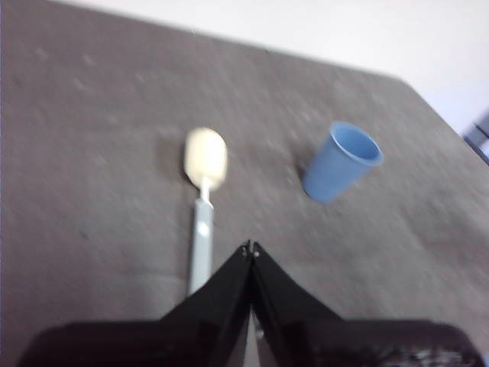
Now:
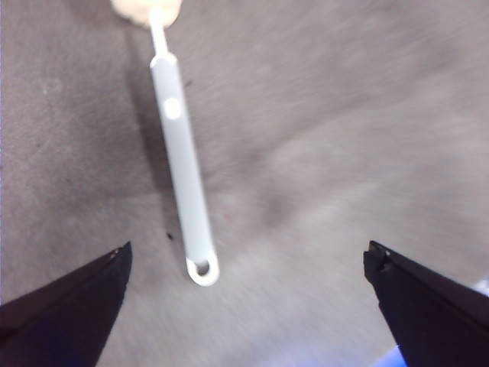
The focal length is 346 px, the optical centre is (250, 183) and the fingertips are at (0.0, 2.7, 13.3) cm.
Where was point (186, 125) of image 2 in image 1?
[208, 242]
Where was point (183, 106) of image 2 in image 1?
[210, 231]
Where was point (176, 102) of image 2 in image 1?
[206, 227]
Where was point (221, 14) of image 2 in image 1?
[242, 193]
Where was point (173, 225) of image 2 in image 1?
[182, 301]
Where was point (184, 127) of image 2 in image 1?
[207, 242]
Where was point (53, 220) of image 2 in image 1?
[106, 275]
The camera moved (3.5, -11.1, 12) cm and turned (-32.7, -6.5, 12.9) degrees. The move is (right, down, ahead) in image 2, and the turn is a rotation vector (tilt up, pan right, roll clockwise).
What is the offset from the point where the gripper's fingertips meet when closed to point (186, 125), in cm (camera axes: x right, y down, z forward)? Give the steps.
In image 1: (208, 242)
Lens distortion: small
Without the rotation = (208, 242) rotated by (32.7, 6.5, -12.9) degrees = (238, 42)
Disparity in y = 42 - 125 = -83 px
Pixels from centre = 42 - 183 = -141 px
Depth = (focal length * move down - pixels from centre * move ahead) / disparity = (346 * (-11.1) - (-141) * 12) / (-83) = (-3840.6 - (-1692)) / (-83) = -2148.6 / (-83) = 25.9 cm
Right of the camera = (x - centre x) * depth / focal length = (186 - 250) * 25.9 / 346 = -4.8 cm
Down from the camera = (y - centre y) * depth / focal length = (125 - 183) * 25.9 / 346 = -4.3 cm
Offset = (right, down, depth) - fingertips = (-4.8, -4.3, 25.9) - (0.0, 2.7, 13.3) = (-4.8, -7.0, 12.6) cm
Is that point where the fingertips would close? no
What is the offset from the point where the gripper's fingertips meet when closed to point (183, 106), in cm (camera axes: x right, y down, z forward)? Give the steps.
In image 1: (210, 231)
Lens distortion: small
Without the rotation = (210, 231) rotated by (32.7, 6.5, -12.9) degrees = (237, 29)
Disparity in y = 29 - 106 = -77 px
Pixels from centre = 29 - 183 = -154 px
Depth = (focal length * move down - pixels from centre * move ahead) / disparity = (346 * (-11.1) - (-154) * 12) / (-77) = (-3840.6 - (-1848)) / (-77) = -1992.6 / (-77) = 25.9 cm
Right of the camera = (x - centre x) * depth / focal length = (183 - 250) * 25.9 / 346 = -5.0 cm
Down from the camera = (y - centre y) * depth / focal length = (106 - 183) * 25.9 / 346 = -5.8 cm
Offset = (right, down, depth) - fingertips = (-5.0, -5.8, 25.9) - (0.0, 2.7, 13.3) = (-5.0, -8.5, 12.6) cm
Is that point where the fingertips would close? no
